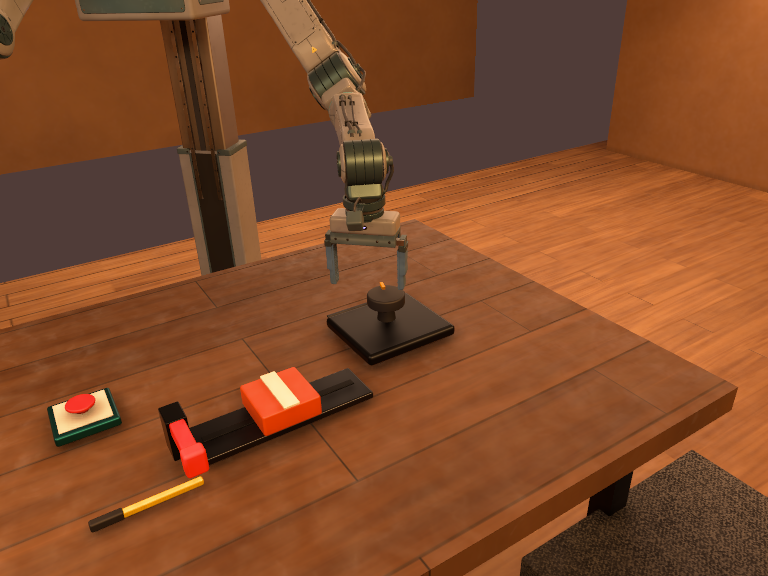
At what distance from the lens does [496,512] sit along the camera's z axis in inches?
29.67

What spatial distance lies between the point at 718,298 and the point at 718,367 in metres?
0.573

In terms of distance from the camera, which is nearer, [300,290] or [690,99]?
[300,290]

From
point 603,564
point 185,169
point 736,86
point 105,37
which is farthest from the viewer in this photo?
point 105,37

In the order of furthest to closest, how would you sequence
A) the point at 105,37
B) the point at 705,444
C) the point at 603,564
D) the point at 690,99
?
the point at 105,37 → the point at 690,99 → the point at 705,444 → the point at 603,564

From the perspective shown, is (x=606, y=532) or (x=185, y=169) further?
(x=185, y=169)

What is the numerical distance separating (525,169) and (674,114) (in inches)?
42.24

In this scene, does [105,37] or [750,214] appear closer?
[750,214]

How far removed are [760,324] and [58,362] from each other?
2572 mm

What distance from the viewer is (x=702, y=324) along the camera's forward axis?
100.35 inches

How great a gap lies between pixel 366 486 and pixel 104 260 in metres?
2.920

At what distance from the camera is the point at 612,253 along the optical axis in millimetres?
3181

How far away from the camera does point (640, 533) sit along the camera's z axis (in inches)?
41.74

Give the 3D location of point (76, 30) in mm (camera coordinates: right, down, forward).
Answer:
(-2329, -1950, 4669)

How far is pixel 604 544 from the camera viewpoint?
1.043m

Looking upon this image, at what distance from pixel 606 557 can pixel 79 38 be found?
16.816ft

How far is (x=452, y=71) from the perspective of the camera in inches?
261.43

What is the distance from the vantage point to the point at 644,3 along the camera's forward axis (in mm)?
4269

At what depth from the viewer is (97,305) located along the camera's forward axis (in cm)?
125.1

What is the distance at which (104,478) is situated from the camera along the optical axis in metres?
0.823

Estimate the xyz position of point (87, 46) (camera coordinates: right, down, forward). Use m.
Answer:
(-2.283, -1.859, 4.747)

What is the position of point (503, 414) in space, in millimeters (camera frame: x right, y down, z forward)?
(177, 188, 915)

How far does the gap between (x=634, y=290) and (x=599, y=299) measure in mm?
198
